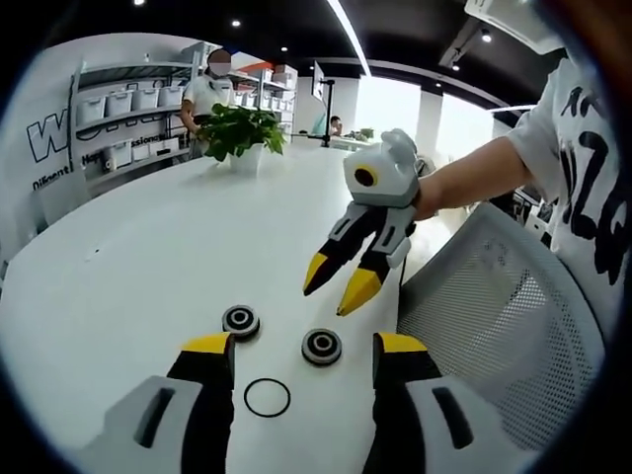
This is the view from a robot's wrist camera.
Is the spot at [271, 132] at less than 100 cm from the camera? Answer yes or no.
yes
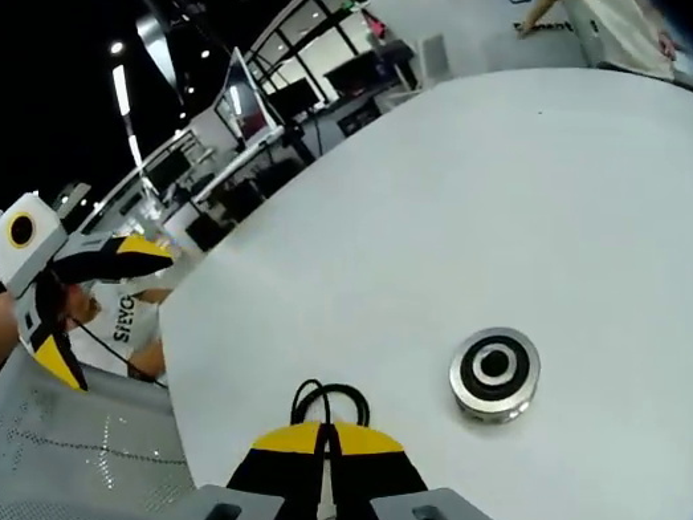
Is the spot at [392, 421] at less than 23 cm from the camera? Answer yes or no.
yes
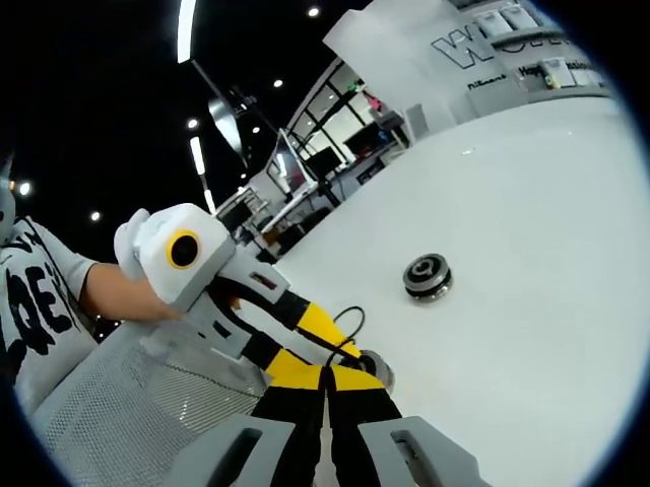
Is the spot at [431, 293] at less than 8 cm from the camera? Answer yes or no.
no
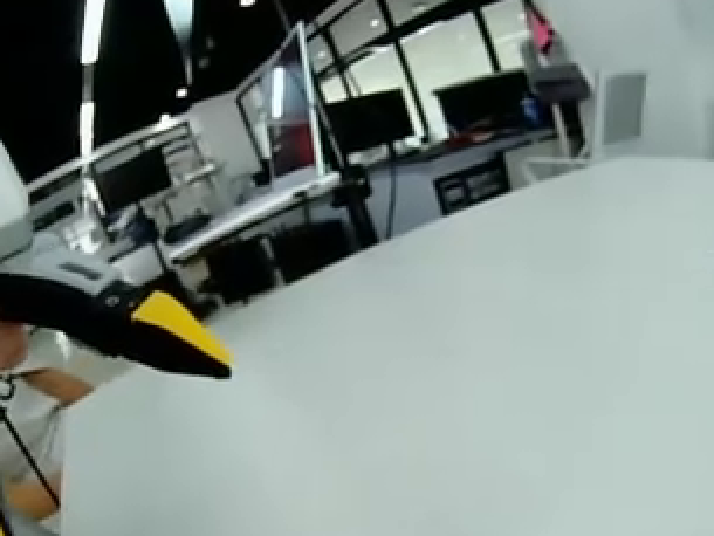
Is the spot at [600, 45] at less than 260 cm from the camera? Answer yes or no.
yes
